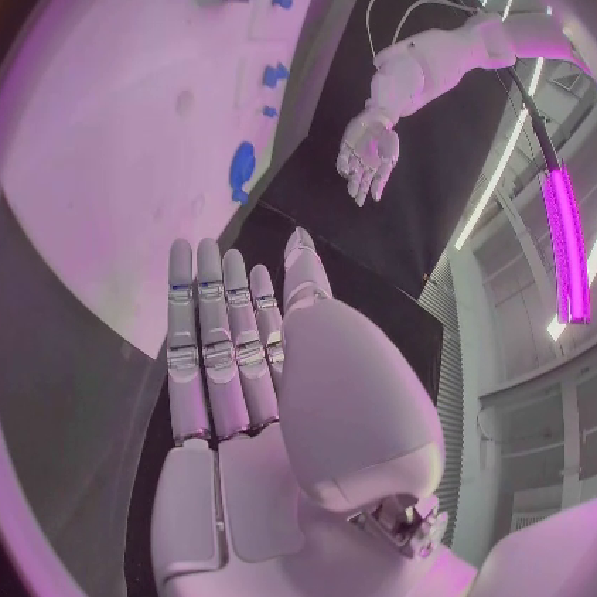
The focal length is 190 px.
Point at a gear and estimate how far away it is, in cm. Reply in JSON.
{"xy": [244, 169], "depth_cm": 24.7}
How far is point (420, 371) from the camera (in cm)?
95.4
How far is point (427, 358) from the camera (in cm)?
100.6
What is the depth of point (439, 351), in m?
1.062
